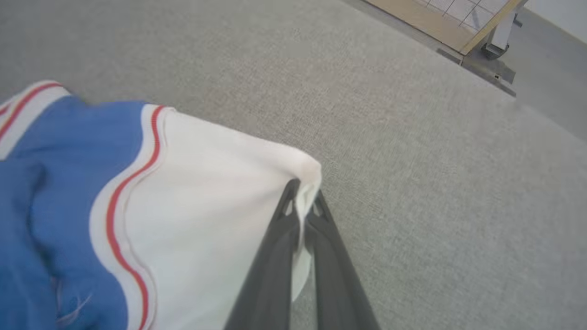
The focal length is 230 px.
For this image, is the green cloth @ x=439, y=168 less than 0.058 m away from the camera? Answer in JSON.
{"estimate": null}

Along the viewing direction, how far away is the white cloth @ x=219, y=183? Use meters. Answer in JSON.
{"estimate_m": 0.132}

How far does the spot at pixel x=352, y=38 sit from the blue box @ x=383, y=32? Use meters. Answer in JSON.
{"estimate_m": null}

